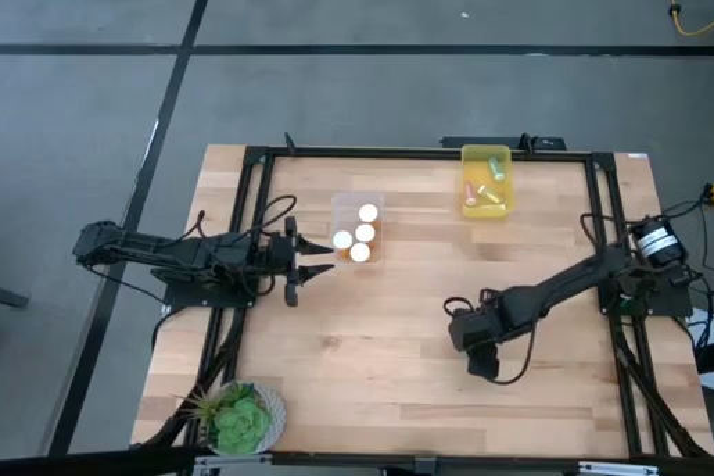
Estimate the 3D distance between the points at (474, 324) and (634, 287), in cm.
35.4
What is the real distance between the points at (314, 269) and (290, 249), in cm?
6.5
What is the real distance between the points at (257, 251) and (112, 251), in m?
0.272
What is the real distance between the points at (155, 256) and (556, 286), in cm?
74.9
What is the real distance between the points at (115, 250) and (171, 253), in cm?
10.8
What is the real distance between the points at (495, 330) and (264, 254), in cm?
47.0
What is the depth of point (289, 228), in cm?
90.2
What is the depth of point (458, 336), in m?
0.810
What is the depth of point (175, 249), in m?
0.861
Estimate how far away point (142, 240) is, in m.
0.856
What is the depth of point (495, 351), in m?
0.915
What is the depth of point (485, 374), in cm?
88.1
